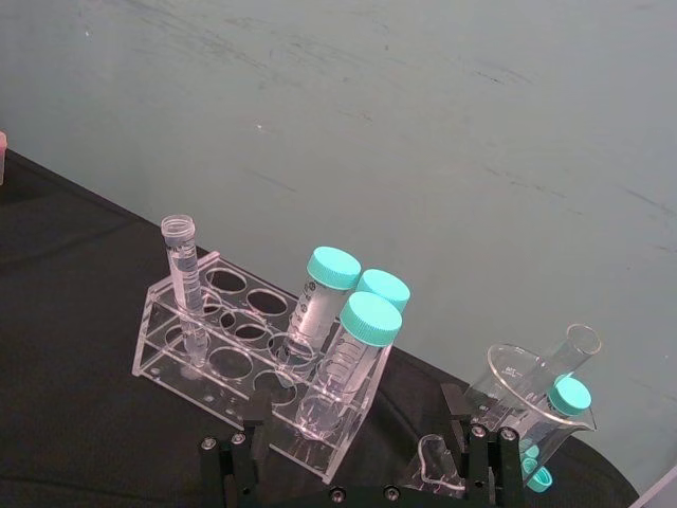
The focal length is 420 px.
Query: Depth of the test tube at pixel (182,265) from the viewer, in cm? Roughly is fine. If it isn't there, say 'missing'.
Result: 25 centimeters
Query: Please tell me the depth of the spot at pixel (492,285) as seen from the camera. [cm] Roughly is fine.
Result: 74 centimeters
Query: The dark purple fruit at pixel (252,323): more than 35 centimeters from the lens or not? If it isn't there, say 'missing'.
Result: missing
